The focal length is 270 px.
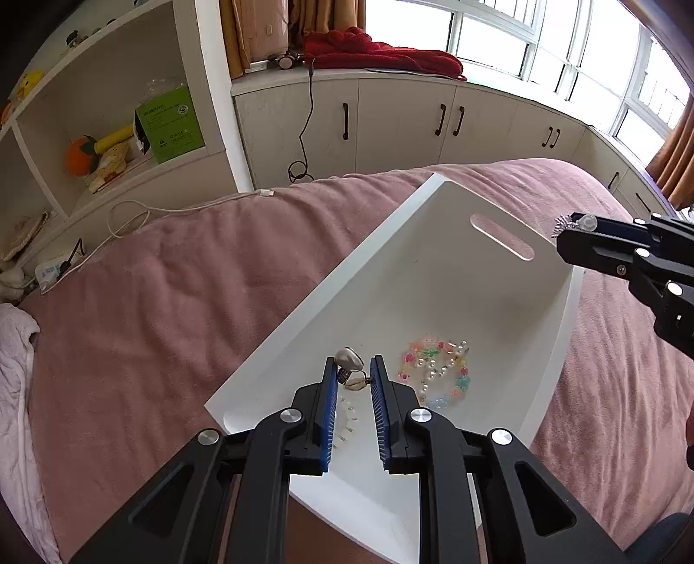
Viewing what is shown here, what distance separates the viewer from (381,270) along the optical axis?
0.23 m

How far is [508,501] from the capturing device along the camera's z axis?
0.136 feet

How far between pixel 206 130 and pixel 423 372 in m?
0.45

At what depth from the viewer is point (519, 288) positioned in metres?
0.26

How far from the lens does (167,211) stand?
35.8 cm

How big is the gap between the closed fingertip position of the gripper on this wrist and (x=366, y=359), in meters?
0.12

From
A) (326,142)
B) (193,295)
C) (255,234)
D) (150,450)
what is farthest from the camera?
(326,142)

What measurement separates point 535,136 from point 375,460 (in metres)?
1.40

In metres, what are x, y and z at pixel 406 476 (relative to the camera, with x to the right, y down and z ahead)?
(0.053, 0.162, 0.203)

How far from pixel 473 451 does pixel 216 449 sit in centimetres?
7.7

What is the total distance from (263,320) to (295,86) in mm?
654

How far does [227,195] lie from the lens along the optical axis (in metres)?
0.43

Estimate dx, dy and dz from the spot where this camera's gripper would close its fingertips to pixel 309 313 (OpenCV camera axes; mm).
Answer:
(-26, -26, 41)

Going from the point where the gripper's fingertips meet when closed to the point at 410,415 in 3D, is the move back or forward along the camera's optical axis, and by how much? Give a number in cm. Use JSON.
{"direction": "back", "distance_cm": 5.3}

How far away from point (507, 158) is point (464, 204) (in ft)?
3.56

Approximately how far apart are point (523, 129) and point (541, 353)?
119.0cm

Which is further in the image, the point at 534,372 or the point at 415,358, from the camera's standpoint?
the point at 415,358

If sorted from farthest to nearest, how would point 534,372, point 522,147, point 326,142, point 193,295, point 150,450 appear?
1. point 522,147
2. point 326,142
3. point 193,295
4. point 150,450
5. point 534,372

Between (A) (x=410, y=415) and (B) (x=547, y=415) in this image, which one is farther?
(B) (x=547, y=415)

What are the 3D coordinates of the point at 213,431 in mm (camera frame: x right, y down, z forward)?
(-42, 41, 68)

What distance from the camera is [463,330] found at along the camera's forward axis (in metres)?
0.27

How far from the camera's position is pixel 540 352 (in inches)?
6.92

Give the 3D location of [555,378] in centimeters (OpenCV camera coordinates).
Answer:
(14.6, 5.5, 14.1)

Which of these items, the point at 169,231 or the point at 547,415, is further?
the point at 169,231

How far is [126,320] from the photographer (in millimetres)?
255

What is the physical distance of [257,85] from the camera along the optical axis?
50.2cm

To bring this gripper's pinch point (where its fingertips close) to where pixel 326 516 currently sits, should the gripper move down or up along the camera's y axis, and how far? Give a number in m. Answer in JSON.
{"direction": "down", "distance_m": 0.086}
